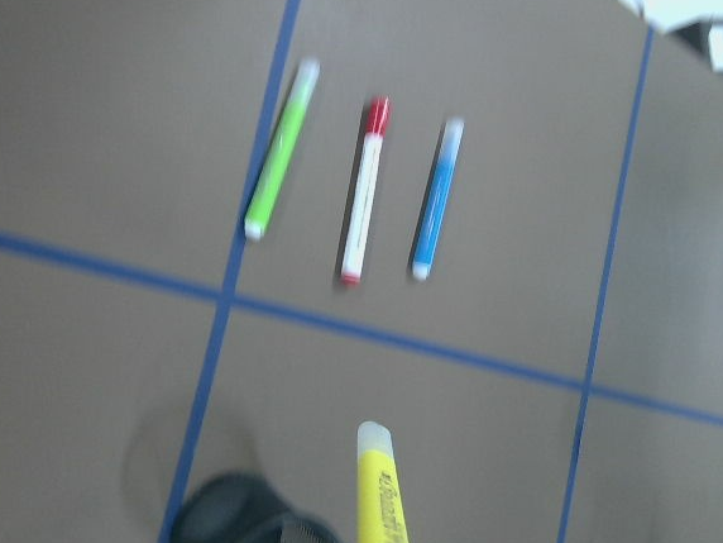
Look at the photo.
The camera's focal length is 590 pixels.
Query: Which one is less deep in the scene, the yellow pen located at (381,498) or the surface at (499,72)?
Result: yellow pen located at (381,498)
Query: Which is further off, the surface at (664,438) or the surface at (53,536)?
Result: surface at (664,438)
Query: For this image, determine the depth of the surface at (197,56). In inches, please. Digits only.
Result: 15.2
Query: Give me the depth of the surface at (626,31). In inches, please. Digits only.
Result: 23.3
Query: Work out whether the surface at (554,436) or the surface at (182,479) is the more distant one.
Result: surface at (554,436)
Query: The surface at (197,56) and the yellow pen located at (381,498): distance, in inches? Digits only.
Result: 12.6
